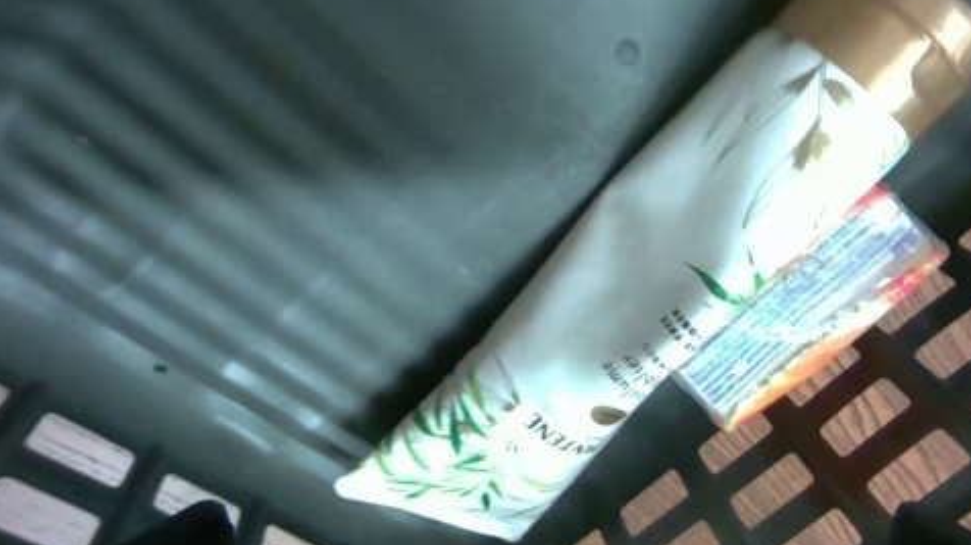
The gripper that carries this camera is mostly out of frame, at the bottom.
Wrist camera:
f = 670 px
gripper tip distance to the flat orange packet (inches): 5
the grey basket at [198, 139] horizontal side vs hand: left
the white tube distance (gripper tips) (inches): 4
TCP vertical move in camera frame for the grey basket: up
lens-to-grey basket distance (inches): 7
